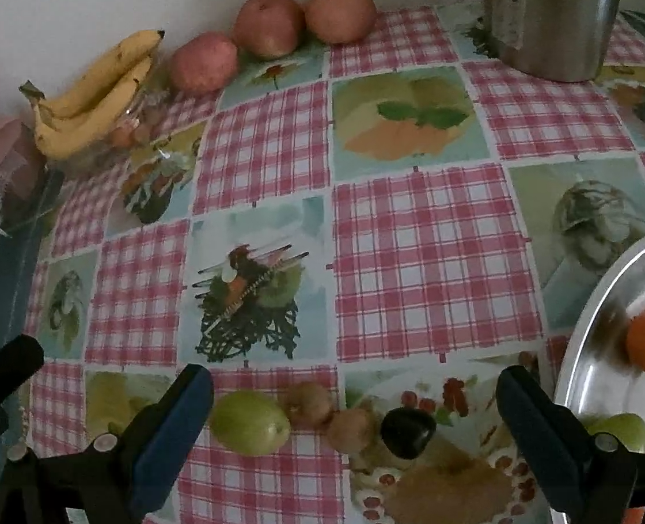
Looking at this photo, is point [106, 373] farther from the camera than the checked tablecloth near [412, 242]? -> yep
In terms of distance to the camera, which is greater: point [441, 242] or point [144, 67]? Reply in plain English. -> Point [144, 67] is the farther one.
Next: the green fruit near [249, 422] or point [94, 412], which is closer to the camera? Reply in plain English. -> The green fruit near [249, 422] is nearer the lens.
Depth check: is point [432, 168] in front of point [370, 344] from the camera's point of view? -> nope
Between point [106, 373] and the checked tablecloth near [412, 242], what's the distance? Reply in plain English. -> Approximately 0.269 m.
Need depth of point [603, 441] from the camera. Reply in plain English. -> 0.056 m or so.
